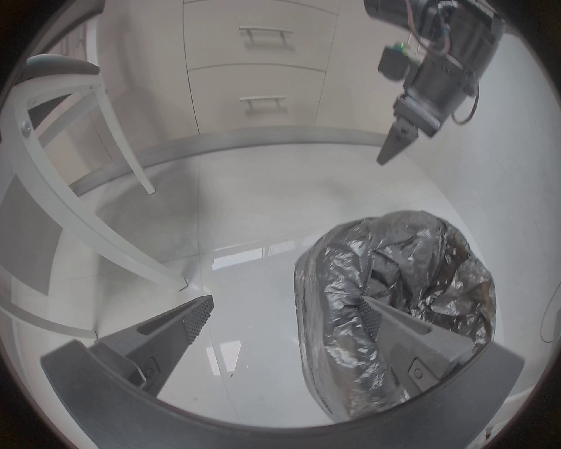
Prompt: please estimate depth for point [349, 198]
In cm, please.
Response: Roughly 50.5 centimetres from the viewpoint.

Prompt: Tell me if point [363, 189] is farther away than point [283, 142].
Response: No

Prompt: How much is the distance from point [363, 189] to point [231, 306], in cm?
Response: Just about 59.0 centimetres.

